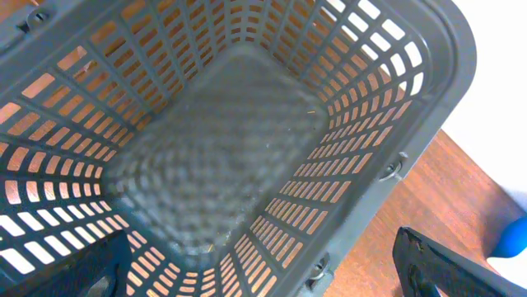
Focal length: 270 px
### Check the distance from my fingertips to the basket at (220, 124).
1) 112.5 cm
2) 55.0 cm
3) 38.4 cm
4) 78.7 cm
3

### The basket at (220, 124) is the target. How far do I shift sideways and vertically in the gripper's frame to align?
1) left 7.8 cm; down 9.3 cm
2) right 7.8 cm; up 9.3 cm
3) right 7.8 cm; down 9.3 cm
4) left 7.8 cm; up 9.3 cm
1

